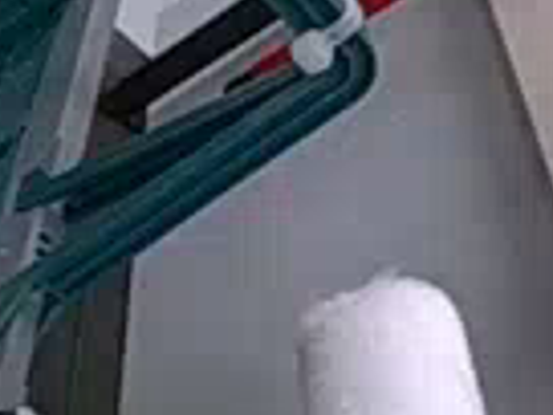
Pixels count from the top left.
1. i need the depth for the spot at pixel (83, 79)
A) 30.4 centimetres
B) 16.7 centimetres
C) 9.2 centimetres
A
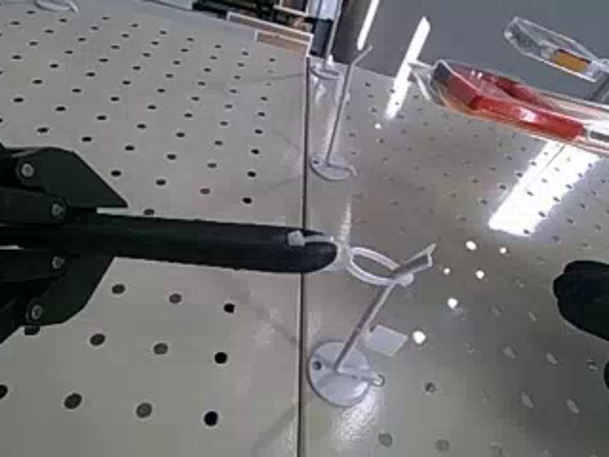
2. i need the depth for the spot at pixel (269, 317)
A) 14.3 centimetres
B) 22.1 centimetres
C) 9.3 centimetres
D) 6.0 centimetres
B
